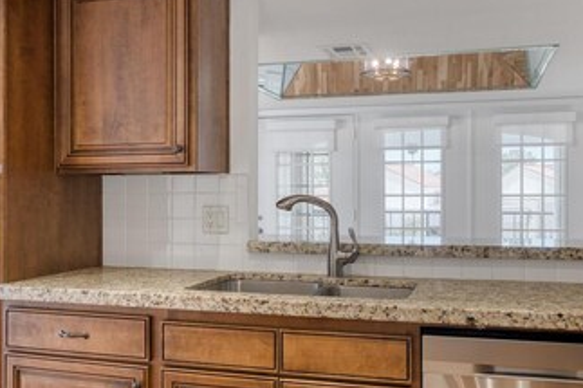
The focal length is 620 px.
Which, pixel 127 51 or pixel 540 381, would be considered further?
pixel 127 51

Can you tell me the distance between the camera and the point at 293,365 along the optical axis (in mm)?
1879

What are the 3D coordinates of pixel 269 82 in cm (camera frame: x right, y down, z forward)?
(-15, -80, 450)

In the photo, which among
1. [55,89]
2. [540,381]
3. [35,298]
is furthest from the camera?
[55,89]

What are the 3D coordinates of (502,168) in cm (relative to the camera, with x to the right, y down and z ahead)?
(186, -22, 546)

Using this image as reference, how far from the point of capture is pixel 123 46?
2440 millimetres

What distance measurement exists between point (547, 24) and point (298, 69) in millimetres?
1700

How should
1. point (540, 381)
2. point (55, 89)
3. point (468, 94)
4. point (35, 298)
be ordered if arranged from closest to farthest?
point (540, 381) < point (35, 298) < point (55, 89) < point (468, 94)

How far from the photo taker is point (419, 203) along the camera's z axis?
222 inches

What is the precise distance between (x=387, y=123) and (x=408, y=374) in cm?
408

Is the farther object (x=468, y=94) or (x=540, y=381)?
(x=468, y=94)

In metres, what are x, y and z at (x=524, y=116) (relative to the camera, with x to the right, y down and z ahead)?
(2.03, -0.67, 5.41)

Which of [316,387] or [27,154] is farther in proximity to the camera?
[27,154]

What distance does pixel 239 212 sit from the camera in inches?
104

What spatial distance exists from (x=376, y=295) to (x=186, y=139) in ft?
3.01

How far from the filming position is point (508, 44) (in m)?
3.62

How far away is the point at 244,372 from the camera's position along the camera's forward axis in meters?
1.93

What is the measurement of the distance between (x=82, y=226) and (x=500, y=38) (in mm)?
2445

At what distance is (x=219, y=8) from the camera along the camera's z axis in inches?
101

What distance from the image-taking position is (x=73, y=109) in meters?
2.50

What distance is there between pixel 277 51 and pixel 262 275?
5.65ft

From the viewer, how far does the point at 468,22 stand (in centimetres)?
320

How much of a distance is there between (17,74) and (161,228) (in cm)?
85
